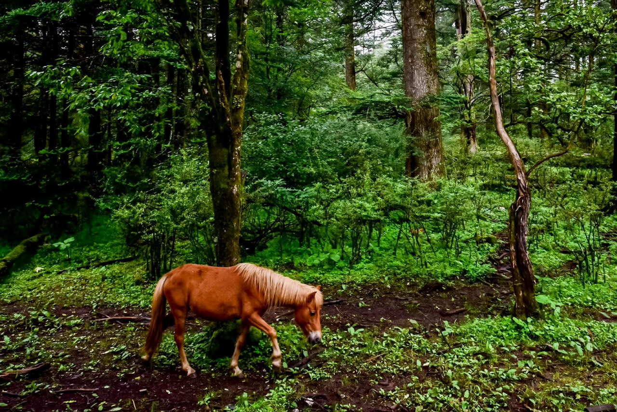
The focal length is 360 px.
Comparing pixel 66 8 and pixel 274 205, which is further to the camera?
pixel 274 205

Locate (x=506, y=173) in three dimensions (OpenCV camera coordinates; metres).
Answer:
(7.63, -1.23, 13.81)

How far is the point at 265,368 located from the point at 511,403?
2.76m

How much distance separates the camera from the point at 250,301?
177 inches

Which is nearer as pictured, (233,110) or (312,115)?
(233,110)

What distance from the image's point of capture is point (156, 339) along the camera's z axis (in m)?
4.68

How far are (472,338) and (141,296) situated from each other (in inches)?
240

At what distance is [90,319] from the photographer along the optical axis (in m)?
6.43

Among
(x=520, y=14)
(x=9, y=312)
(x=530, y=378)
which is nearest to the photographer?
(x=530, y=378)

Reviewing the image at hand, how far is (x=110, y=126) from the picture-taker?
14.4 meters

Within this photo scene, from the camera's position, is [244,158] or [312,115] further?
[312,115]

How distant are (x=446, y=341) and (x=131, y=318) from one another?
5110mm

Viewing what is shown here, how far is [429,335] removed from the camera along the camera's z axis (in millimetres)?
5176

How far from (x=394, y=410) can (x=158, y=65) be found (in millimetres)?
13773

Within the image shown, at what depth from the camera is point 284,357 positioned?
188 inches

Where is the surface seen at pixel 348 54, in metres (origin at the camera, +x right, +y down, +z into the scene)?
(1.82, -6.95, 16.45)

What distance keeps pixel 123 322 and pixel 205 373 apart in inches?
99.3

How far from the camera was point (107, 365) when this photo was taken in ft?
15.6

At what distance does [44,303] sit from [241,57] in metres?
6.38

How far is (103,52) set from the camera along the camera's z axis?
230 inches

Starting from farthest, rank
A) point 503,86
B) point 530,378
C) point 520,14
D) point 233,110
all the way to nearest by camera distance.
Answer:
point 503,86 → point 520,14 → point 233,110 → point 530,378

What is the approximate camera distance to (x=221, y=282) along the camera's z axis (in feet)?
15.0

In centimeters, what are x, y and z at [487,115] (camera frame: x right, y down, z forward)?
(874, -444, 1756)
